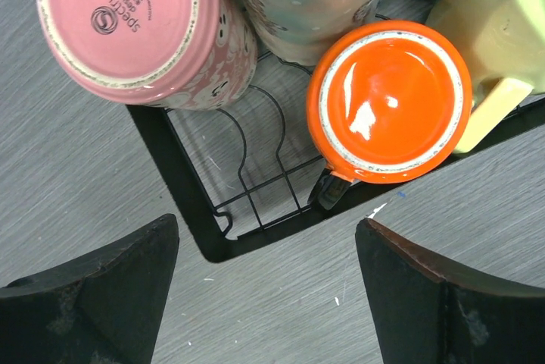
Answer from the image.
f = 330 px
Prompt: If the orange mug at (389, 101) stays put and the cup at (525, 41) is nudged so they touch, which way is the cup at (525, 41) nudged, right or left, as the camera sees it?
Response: left

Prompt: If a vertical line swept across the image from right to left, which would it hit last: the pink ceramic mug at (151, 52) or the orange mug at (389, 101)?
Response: the pink ceramic mug

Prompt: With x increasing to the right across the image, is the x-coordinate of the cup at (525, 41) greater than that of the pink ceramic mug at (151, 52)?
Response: yes

